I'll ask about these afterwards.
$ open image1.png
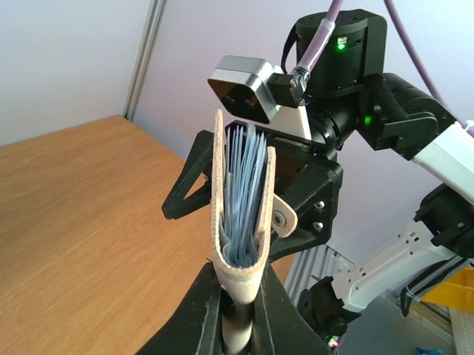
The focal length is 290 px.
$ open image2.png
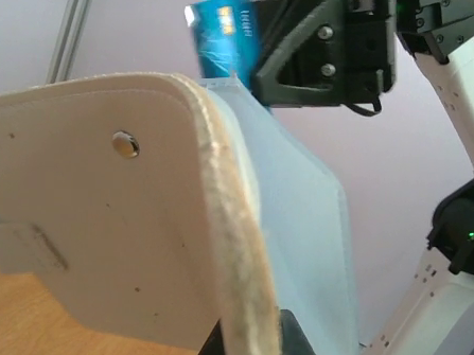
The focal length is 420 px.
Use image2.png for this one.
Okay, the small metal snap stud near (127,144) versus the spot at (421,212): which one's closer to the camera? the small metal snap stud near (127,144)
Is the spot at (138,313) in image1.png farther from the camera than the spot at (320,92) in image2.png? yes
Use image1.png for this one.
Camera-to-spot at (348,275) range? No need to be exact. about 52 cm
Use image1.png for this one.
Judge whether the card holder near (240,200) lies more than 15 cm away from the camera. no
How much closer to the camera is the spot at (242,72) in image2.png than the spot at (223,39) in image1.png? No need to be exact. 56 cm
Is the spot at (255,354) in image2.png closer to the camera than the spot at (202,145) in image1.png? yes
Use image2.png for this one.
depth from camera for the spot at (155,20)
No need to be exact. about 81 cm
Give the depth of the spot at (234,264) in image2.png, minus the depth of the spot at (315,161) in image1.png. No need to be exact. -12 cm
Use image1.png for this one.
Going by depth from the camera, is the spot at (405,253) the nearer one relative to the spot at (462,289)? yes
